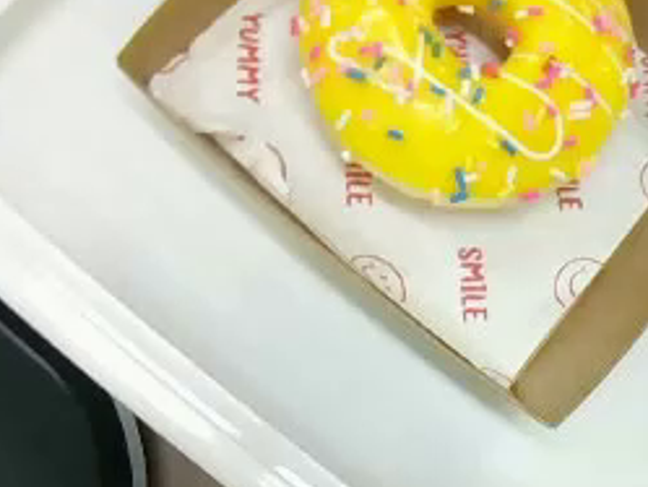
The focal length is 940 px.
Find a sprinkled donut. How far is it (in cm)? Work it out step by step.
Position in the image: (456, 131)
Opposite edges: (300, 42), (631, 42)
Span in pixels = 631 - 300 = 331 px
Physical span: about 8.8 cm
Distance from the camera = focal length * physical span / span in pixels = 940 * 8.8 / 331 = 25.0 cm
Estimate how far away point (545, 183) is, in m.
0.241
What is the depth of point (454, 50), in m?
0.232
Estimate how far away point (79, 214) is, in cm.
23.3
